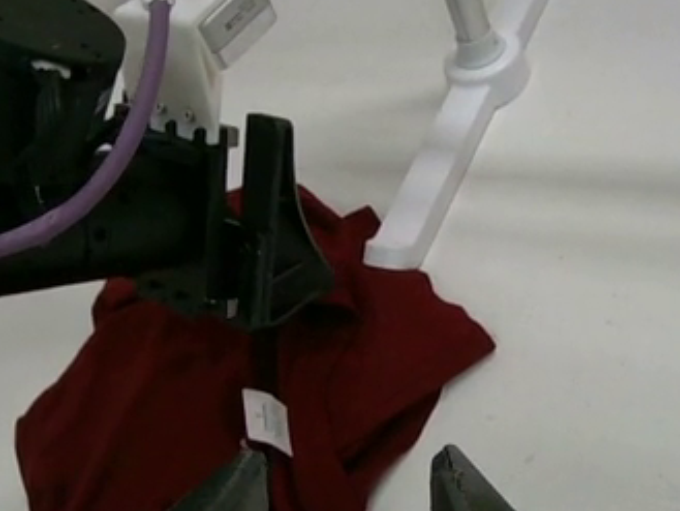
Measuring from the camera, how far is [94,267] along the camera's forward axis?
0.344m

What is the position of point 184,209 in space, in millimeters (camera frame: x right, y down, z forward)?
(-68, -19, 368)

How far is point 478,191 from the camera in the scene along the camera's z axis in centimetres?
55.0

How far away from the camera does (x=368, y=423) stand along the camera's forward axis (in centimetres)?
44.4

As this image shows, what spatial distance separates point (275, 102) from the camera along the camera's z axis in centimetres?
72.1

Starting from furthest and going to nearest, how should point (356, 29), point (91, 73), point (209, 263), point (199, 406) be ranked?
point (356, 29)
point (199, 406)
point (209, 263)
point (91, 73)

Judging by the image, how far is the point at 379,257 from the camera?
517 mm

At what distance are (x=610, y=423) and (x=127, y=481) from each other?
0.269 metres

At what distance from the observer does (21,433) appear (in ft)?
1.772

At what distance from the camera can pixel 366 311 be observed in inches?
19.24

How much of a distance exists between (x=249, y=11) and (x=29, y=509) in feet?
1.139

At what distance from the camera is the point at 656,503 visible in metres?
0.370

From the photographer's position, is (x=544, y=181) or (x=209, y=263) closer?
(x=209, y=263)

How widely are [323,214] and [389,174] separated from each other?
7.6 centimetres

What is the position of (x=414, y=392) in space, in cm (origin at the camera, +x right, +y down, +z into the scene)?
(4.2, 7.6, 45.1)

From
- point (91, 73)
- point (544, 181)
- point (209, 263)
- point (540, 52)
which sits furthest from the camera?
point (540, 52)

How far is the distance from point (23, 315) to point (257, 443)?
34.9cm

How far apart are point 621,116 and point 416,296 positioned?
0.183 meters

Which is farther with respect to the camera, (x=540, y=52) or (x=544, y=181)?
(x=540, y=52)

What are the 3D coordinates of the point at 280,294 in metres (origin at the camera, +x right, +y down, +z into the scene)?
(-0.030, 0.021, 0.421)

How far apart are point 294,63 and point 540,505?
0.477 m

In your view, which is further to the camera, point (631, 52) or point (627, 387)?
point (631, 52)

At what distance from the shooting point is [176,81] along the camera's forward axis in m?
0.360
